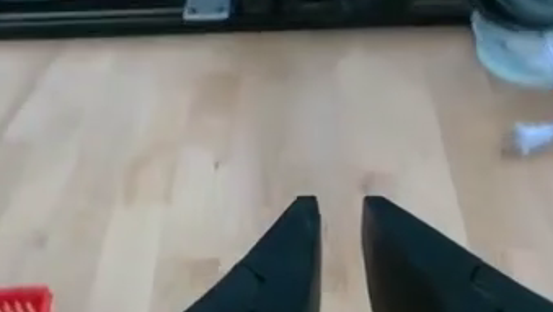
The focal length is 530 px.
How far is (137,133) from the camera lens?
0.493 metres

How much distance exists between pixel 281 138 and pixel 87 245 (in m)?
0.184

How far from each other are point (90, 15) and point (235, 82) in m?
0.206

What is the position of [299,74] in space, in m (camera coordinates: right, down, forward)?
(0.023, -0.083, 0.531)

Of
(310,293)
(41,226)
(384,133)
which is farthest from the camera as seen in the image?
(384,133)

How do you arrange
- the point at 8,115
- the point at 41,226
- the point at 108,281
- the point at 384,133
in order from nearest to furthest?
the point at 108,281 → the point at 41,226 → the point at 384,133 → the point at 8,115

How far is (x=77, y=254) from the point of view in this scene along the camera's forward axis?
41.5 cm

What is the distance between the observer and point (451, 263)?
7.4 cm

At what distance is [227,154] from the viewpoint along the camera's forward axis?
469 mm

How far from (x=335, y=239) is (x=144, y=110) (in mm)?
230

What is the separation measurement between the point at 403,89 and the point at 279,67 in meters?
0.127

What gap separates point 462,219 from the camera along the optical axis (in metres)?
0.410

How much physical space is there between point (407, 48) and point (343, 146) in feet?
0.502

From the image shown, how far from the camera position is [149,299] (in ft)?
1.263

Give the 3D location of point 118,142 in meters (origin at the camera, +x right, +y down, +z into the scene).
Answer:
(-0.144, -0.013, 0.486)

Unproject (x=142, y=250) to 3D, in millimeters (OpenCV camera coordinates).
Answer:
(-102, 72, 411)

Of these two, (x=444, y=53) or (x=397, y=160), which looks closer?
(x=397, y=160)

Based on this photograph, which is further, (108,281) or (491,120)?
(491,120)

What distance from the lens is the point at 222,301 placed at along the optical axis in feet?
0.215

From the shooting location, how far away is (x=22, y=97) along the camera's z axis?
0.536 m

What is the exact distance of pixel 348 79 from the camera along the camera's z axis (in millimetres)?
523

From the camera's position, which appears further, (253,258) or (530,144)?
(530,144)

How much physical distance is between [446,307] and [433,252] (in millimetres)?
16
